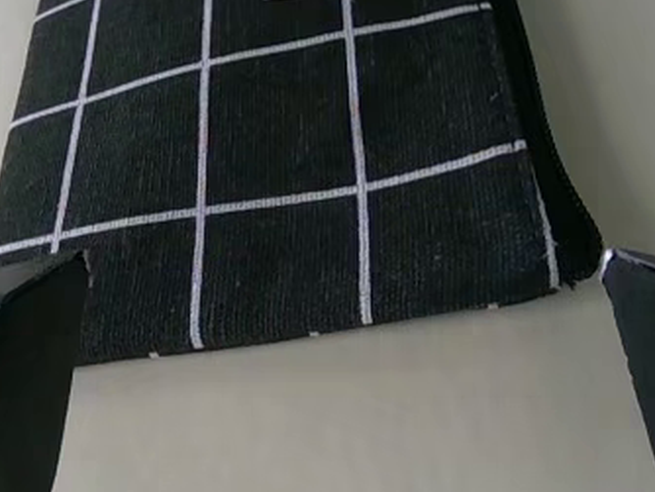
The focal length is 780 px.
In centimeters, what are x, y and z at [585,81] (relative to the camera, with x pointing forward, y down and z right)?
(15.7, -3.3, 5.1)

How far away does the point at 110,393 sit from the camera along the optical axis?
0.476 feet

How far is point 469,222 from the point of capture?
0.446 feet

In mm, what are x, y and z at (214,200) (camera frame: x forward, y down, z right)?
(152, -9, -23)

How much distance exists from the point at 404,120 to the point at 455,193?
0.02 m

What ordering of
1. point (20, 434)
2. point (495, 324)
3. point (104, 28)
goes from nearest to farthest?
point (20, 434), point (495, 324), point (104, 28)

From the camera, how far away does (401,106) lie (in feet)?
0.49

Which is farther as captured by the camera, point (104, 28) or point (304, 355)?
point (104, 28)

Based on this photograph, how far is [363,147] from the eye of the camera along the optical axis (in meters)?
0.15

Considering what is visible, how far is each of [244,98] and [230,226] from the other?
30 mm

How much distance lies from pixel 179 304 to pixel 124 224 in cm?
2.3

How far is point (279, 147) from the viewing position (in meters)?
0.15

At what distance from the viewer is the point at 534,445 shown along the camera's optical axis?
0.408ft

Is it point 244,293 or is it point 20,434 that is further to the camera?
point 244,293

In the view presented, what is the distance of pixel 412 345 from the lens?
0.452 feet

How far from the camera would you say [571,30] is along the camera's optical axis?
6.44 inches

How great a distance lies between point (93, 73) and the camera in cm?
17.9

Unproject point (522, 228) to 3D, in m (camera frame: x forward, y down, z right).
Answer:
(0.133, -0.003, 0.033)

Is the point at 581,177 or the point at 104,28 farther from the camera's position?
the point at 104,28

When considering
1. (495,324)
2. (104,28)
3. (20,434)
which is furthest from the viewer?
(104,28)

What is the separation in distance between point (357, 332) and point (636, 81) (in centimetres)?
7.4

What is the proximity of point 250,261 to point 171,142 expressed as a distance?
35mm

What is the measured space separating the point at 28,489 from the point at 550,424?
8.2cm
